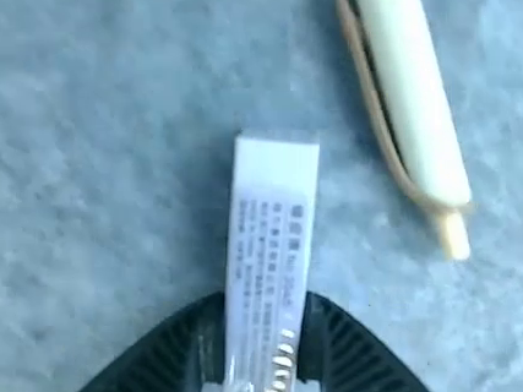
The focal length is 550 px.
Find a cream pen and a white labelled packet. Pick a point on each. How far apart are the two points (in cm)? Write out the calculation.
Cream pen: at (399, 75), depth ≈ 10.0 cm
White labelled packet: at (273, 202), depth ≈ 9.9 cm
Difference across the image ≈ 3.2 cm
Depth difference = 10.0 − 9.9 = 0.1 cm
Distance = √(difference across the image² + depth difference²) = √(3.2² + 0.1²) = 3.2 cm
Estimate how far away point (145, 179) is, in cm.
11.4
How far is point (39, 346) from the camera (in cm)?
12.5
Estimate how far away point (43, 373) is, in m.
0.127
